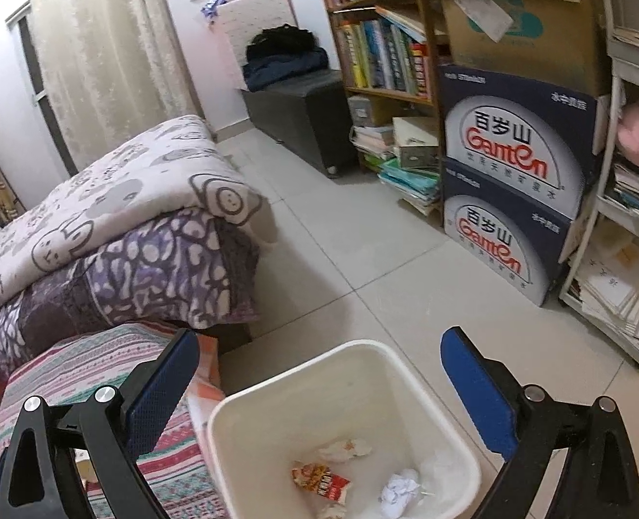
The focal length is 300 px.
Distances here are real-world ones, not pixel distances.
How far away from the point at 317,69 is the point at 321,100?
690mm

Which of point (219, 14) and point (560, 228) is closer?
point (560, 228)

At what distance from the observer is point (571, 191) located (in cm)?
37.7

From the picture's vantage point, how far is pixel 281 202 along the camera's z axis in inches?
46.00

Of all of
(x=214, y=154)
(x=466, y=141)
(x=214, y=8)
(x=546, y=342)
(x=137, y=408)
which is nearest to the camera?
(x=137, y=408)

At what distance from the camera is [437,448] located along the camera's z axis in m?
0.26

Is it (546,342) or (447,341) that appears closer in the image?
(447,341)

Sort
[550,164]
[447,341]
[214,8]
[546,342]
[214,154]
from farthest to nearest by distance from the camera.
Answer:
1. [214,8]
2. [214,154]
3. [546,342]
4. [550,164]
5. [447,341]

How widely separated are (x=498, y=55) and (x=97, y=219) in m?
0.82

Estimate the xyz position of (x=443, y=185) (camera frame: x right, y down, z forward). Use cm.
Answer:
(32.1, -19.1, 71.6)

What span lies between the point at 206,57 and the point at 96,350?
2.28m

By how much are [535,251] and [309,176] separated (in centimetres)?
98.1

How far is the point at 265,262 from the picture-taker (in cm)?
90.5

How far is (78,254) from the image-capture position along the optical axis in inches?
17.98

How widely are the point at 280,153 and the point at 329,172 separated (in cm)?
54.5

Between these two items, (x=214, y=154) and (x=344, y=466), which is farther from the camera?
(x=214, y=154)

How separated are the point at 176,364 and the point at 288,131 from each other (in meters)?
1.43

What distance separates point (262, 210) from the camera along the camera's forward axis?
0.58 m

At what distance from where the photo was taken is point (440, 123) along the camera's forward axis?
623 millimetres

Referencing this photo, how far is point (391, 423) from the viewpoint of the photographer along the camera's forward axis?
1.317 feet

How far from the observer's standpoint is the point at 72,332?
1.429 ft

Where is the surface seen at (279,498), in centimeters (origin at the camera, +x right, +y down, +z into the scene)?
(-5.4, 32.3, 30.8)

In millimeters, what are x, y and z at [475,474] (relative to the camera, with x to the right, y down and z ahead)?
(133, 186, 182)
